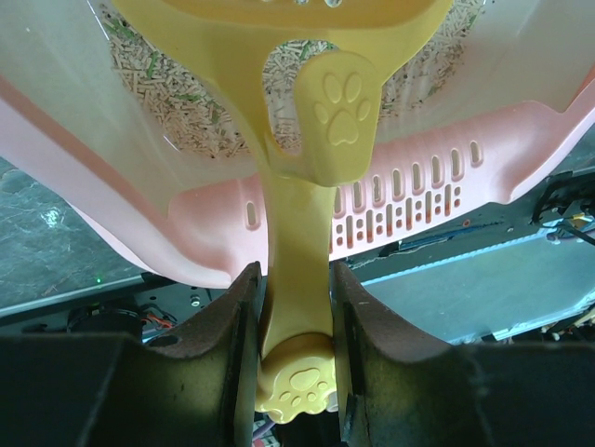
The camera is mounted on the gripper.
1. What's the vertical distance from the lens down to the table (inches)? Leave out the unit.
8.6
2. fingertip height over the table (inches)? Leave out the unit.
5.4
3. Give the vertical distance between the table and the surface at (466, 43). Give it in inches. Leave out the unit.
0.0
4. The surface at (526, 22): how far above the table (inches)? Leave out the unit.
1.0
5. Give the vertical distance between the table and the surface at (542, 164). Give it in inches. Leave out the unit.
4.1
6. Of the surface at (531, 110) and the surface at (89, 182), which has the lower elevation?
surface at (531, 110)
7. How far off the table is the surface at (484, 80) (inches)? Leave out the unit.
0.6
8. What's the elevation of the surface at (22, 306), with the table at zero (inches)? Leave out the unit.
0.0
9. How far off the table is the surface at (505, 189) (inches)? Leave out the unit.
3.9
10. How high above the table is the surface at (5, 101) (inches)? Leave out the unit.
5.2
